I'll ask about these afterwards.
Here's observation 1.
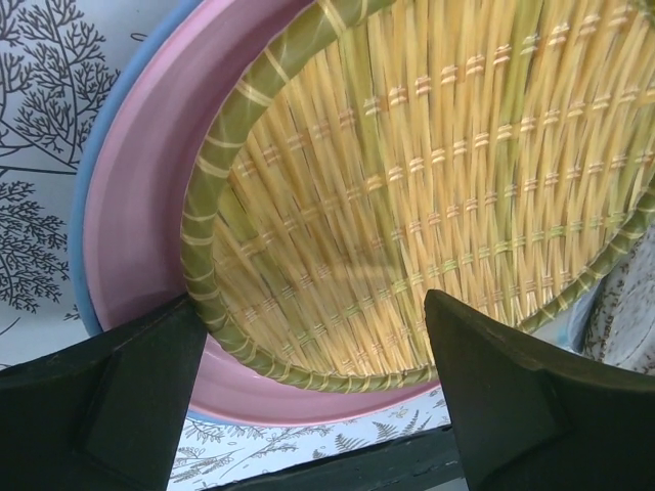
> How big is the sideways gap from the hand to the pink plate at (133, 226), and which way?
5.0 centimetres to the left
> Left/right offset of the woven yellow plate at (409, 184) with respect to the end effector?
3.2 centimetres to the right
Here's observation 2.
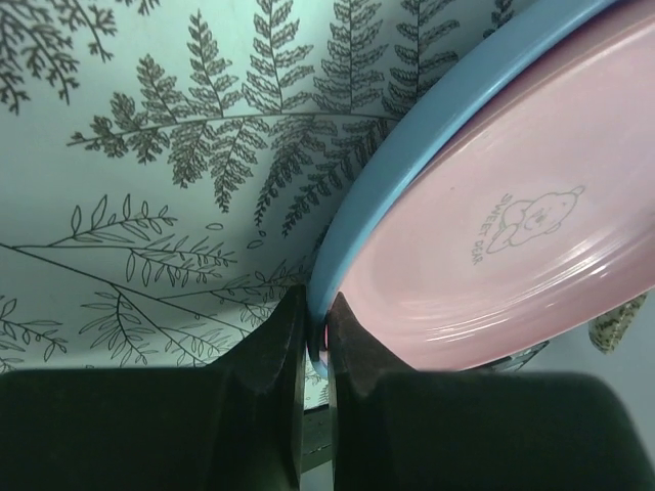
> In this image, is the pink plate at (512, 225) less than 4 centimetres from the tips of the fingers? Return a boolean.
False
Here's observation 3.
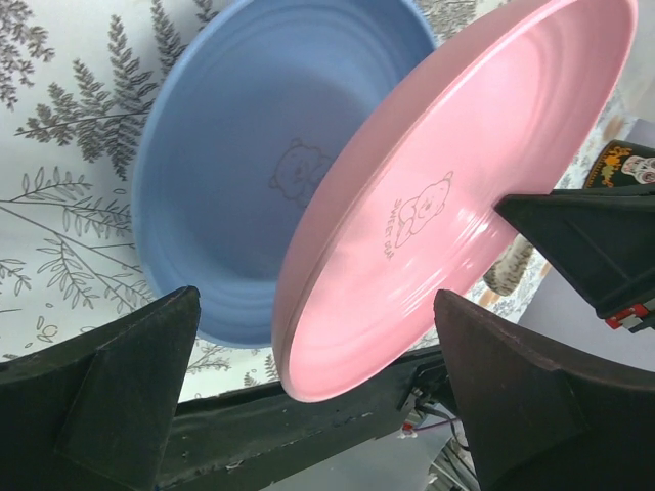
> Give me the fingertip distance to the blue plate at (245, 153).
About 9.2 centimetres
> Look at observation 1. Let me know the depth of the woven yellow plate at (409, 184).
About 13.5 centimetres
